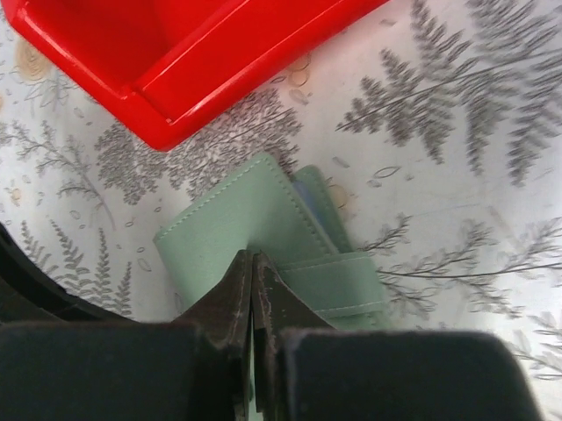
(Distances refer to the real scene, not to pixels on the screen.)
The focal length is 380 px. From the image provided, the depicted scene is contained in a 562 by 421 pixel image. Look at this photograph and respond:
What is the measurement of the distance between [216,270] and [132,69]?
8.4 centimetres

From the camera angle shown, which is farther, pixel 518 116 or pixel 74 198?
pixel 74 198

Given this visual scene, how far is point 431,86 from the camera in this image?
133mm

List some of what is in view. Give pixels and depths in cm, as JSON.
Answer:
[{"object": "red bin", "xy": [169, 88], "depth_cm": 13.0}, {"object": "card holder", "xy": [240, 215], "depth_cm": 14.8}]

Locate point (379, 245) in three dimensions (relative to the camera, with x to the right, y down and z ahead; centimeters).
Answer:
(3.6, 1.3, 14.1)

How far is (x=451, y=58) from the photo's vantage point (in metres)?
0.13

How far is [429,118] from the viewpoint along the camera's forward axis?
0.439 feet

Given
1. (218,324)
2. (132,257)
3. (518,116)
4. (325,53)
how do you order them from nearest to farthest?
(218,324) < (518,116) < (325,53) < (132,257)

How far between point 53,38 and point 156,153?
68mm

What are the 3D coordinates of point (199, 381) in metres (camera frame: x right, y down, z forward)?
(-0.008, 0.017, 0.037)

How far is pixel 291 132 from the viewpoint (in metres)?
0.15

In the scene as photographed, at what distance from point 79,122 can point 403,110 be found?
165 millimetres

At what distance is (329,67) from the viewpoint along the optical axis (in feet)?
0.48

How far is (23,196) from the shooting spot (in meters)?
0.22

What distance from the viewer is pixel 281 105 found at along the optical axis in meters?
0.15

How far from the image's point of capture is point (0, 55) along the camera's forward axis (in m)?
0.23

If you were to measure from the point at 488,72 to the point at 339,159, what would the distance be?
0.06 metres

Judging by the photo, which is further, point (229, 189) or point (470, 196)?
point (229, 189)
